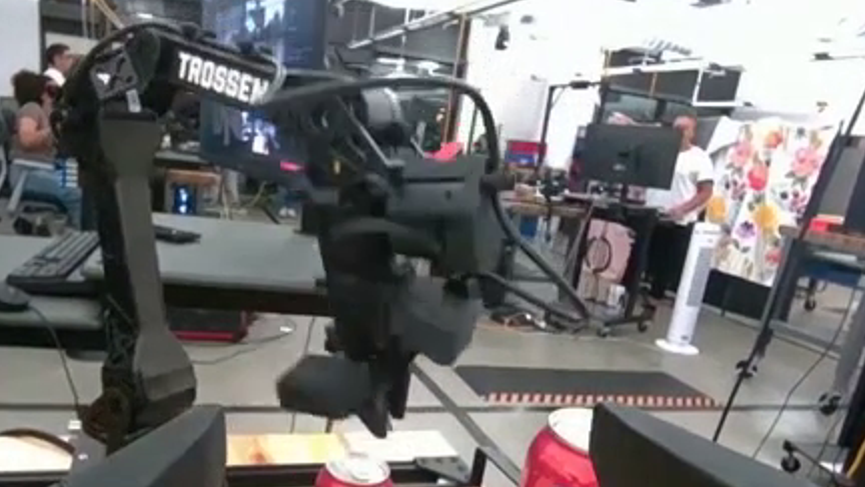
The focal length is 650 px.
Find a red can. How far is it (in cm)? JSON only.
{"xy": [353, 477], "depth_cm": 48.5}
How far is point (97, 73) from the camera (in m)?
0.54
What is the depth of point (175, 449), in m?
0.09
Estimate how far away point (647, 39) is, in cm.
504.1
